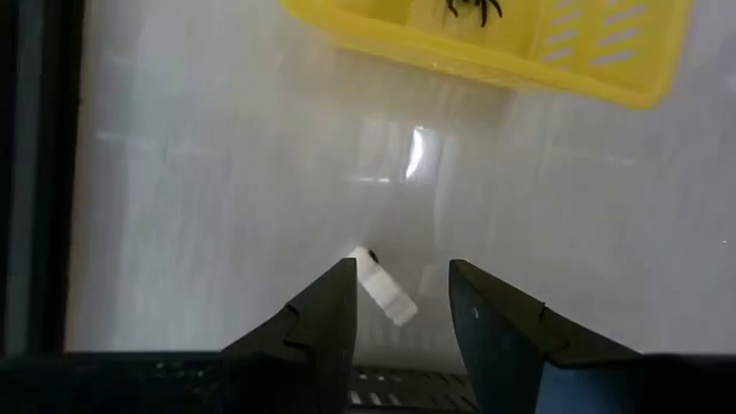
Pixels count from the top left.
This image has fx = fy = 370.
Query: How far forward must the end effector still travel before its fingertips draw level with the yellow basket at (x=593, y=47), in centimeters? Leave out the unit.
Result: 4.3
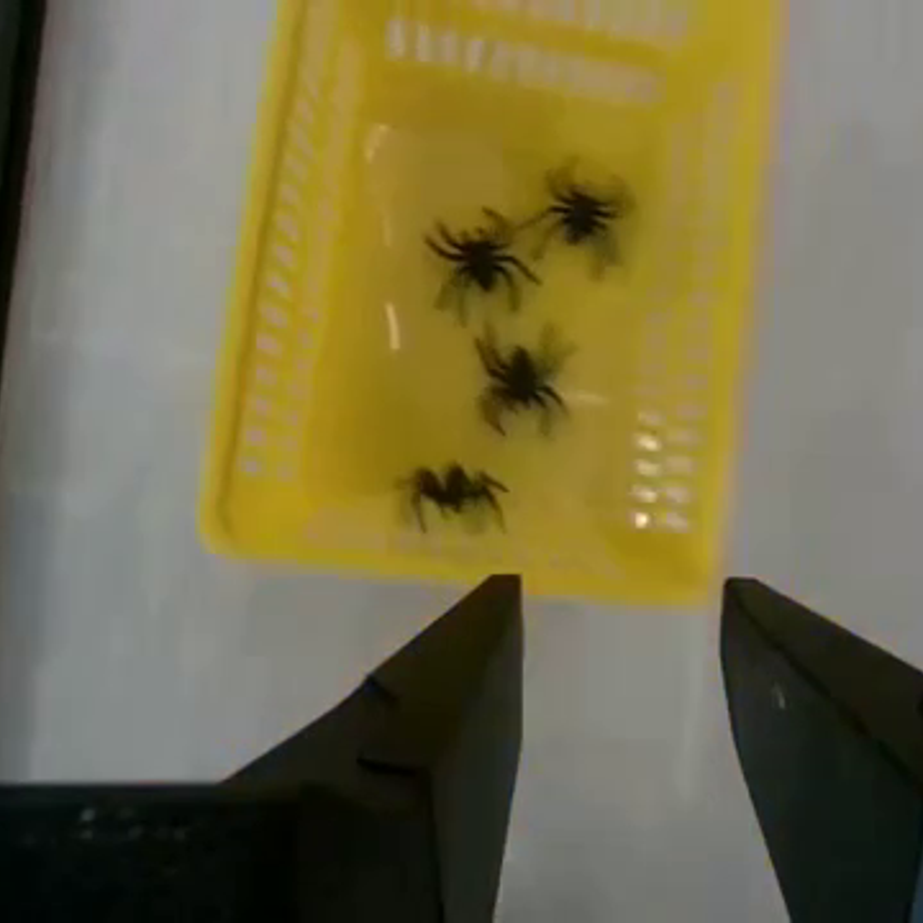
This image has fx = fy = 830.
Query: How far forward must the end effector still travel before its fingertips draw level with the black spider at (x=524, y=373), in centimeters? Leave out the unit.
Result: 13.4
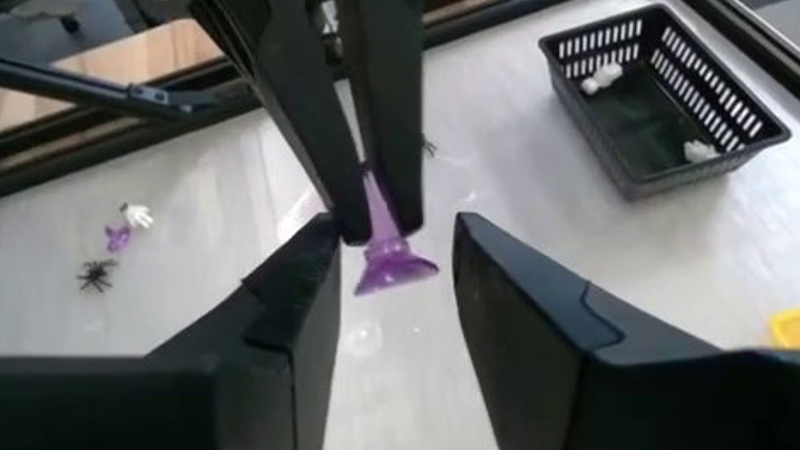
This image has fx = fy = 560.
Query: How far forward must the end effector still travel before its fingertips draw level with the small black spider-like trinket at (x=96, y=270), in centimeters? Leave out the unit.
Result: 30.3
